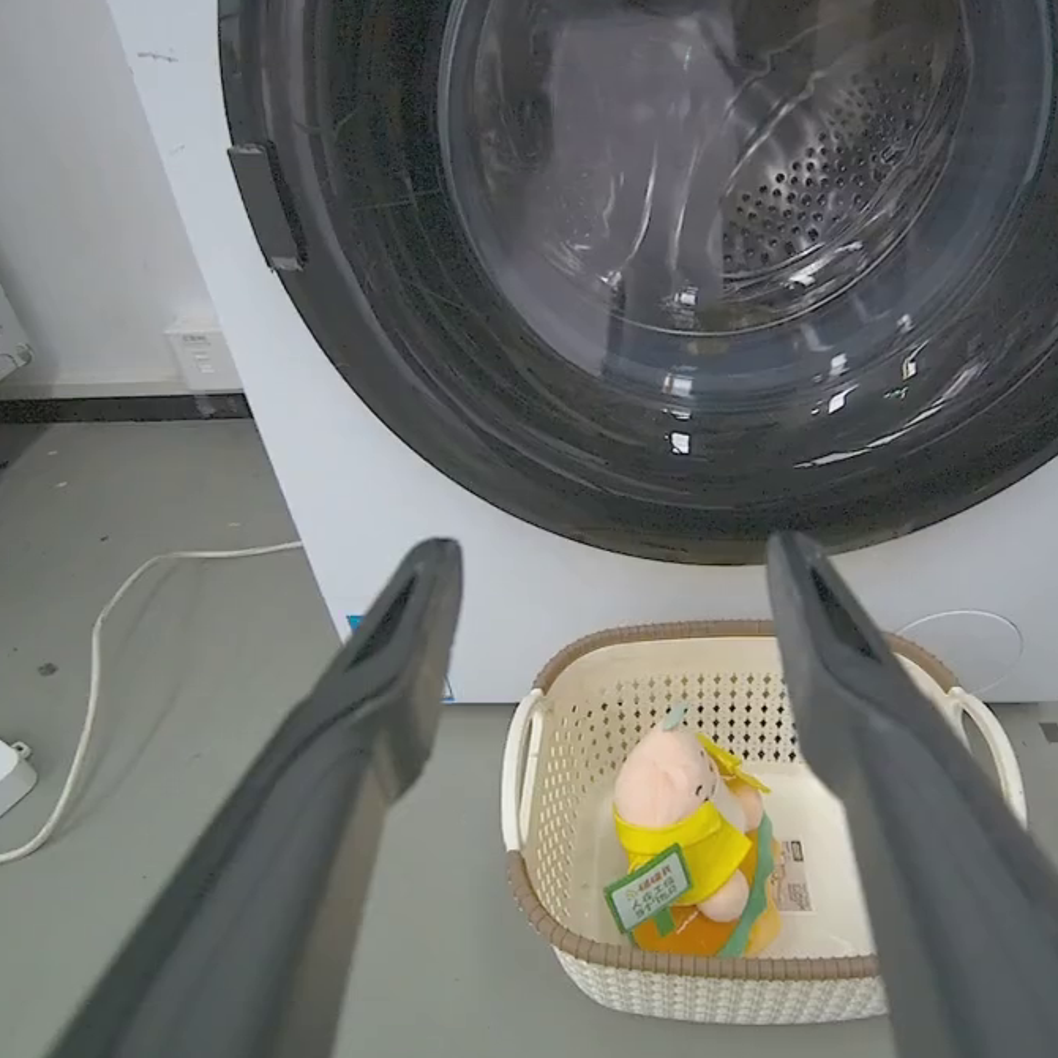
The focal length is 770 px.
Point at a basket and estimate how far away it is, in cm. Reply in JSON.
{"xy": [700, 665], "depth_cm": 59.1}
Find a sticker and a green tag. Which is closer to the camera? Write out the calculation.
Sticker: pixel (791, 875), depth ~ 57.3 cm
Green tag: pixel (651, 886), depth ~ 44.8 cm
Compare the depths: 44.8 < 57.3
Closer: green tag
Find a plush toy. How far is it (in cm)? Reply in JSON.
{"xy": [686, 796], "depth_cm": 47.4}
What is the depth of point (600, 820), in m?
0.564
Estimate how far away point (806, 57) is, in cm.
40.1
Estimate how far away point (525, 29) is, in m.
0.389
